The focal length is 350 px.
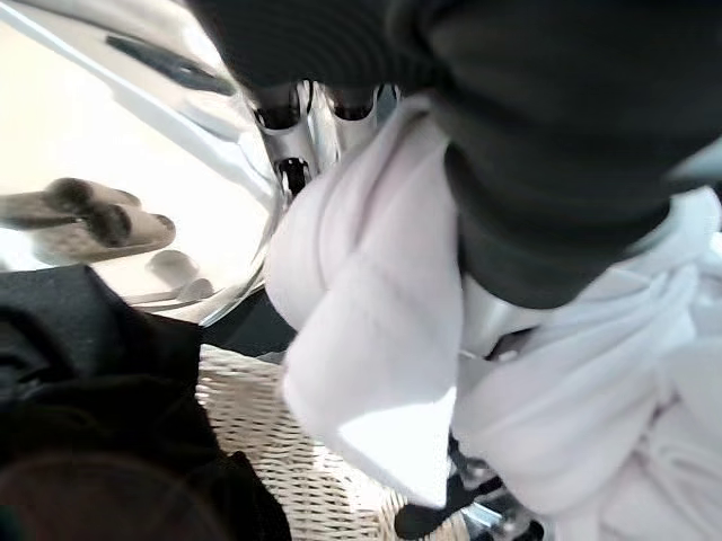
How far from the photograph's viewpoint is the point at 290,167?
0.135 metres

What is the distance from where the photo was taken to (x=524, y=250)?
0.236ft

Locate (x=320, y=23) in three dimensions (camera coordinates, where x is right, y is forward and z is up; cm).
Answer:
(-0.9, 6.4, 4.9)

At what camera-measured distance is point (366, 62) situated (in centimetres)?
6.9

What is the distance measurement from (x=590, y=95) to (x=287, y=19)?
0.177ft

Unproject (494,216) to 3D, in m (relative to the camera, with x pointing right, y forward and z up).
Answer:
(0.025, 0.071, 0.015)

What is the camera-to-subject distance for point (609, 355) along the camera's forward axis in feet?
0.286

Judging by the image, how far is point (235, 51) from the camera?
77 mm

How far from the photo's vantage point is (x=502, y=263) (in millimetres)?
77

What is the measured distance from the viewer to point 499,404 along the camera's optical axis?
0.326ft

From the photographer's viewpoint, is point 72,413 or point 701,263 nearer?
point 701,263

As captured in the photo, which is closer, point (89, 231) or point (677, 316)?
point (677, 316)

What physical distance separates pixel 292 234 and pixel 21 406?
0.126 m

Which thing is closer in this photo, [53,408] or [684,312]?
[684,312]

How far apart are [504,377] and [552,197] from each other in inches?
2.12

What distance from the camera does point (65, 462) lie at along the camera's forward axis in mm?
132

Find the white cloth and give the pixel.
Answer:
(372, 327)

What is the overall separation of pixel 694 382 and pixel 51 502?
201 mm
